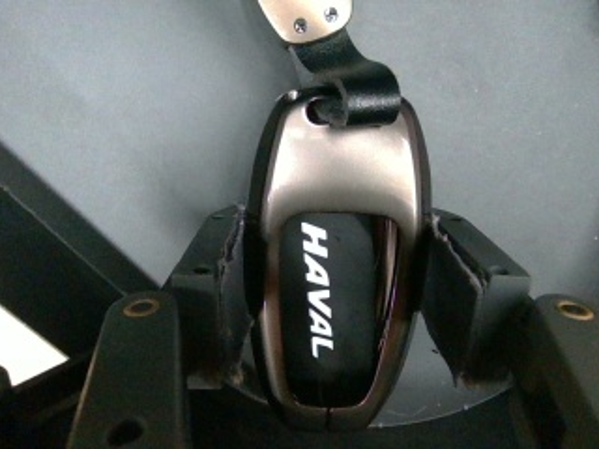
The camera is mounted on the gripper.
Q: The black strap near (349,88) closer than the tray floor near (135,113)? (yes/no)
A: yes
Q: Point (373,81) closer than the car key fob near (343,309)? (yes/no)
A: yes
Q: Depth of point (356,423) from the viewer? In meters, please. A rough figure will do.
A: Point (356,423) sits about 0.09 m away.
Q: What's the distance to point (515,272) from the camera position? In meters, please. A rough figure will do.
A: Somewhere near 0.07 m.
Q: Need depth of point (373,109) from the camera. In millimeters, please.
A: 68 mm or so.
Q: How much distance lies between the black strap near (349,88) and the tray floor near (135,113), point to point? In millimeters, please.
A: My estimate is 56 mm.
